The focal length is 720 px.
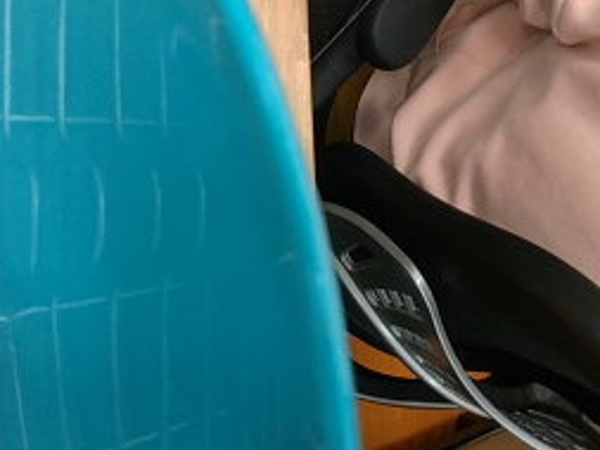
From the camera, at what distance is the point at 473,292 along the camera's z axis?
1.684 ft

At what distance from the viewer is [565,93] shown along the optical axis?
1.804 feet

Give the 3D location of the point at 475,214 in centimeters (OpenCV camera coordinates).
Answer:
(14.2, -0.9, 58.9)

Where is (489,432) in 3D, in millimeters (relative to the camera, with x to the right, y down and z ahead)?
(410, 449, 1576)

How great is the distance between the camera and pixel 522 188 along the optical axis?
55.5cm

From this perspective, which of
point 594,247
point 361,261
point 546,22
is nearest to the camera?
point 594,247

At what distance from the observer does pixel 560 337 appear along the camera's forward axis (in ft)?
1.412

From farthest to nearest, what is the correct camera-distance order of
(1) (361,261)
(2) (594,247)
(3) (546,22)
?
(1) (361,261) → (3) (546,22) → (2) (594,247)

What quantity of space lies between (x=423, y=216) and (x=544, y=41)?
0.207 metres

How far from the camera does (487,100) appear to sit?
25.61 inches

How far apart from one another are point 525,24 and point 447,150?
0.149 m

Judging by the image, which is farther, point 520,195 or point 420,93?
point 420,93

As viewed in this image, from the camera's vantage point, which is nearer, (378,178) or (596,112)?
(596,112)

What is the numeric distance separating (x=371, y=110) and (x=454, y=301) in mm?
275

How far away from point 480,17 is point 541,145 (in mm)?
229

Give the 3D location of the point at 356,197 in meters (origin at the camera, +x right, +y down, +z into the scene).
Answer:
(0.049, -0.024, 0.629)

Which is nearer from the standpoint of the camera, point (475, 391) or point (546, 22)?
point (546, 22)

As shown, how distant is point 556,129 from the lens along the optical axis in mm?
544

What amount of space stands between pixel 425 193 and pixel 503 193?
0.200ft

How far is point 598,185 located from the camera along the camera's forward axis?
1.666ft

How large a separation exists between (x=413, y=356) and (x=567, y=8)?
0.374 metres

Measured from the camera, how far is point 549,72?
1.906ft

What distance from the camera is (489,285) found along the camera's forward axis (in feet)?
1.592
